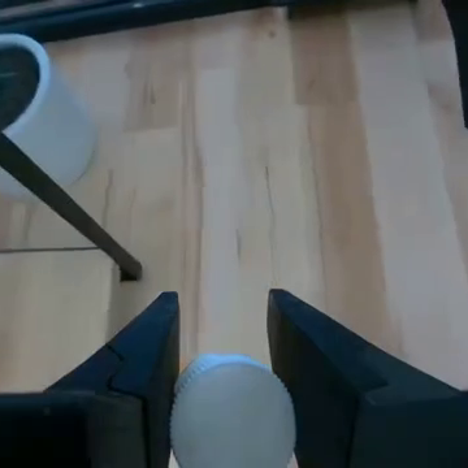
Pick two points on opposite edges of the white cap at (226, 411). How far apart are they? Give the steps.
Physical size ~ 2.2 cm
Edges: (173, 411), (293, 411)
Apparent size = 293 - 173 = 120 px
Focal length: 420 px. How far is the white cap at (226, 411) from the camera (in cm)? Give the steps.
Distance from the camera = focal length * physical size / apparent size = 420 * 2.2 / 120 = 7.7 cm
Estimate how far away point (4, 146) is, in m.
0.143
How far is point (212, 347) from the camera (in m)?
0.255
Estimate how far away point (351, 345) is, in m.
0.074
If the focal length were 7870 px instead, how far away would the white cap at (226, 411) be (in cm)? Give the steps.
Distance from the camera = focal length * physical size / apparent size = 7870 * 2.2 / 120 = 144.3 cm
